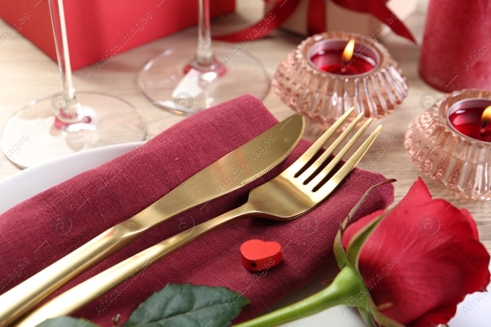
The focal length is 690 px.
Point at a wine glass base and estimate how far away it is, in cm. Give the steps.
Pixel: (202, 83)
Endpoints: (139, 84), (266, 73)
Span in pixels = √((266 − 139)² + (84 − 73)²) = 127 px
Physical span ≈ 8.1 cm
Depth = focal length × physical span / span in pixels = 690 × 8.1 / 127 = 44.0 cm
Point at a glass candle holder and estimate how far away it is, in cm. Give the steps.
Pixel: (337, 85)
Endpoints: (273, 77), (406, 81)
Span in pixels = √((406 − 273)² + (81 − 77)²) = 133 px
Physical span ≈ 7.3 cm
Depth = focal length × physical span / span in pixels = 690 × 7.3 / 133 = 37.9 cm
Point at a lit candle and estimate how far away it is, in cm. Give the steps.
Pixel: (343, 57)
Endpoints: (309, 53), (378, 60)
Span in pixels = √((378 − 309)² + (60 − 53)²) = 69 px
Physical span ≈ 3.9 cm
Depth = focal length × physical span / span in pixels = 690 × 3.9 / 69 = 39.0 cm
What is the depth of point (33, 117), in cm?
39.3
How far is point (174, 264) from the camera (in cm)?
28.9
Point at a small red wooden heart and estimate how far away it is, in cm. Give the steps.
Pixel: (260, 254)
Endpoints: (241, 255), (281, 254)
Span in pixels = √((281 − 241)² + (255 − 254)²) = 40 px
Physical span ≈ 1.6 cm
Depth = focal length × physical span / span in pixels = 690 × 1.6 / 40 = 27.6 cm
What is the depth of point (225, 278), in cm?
28.2
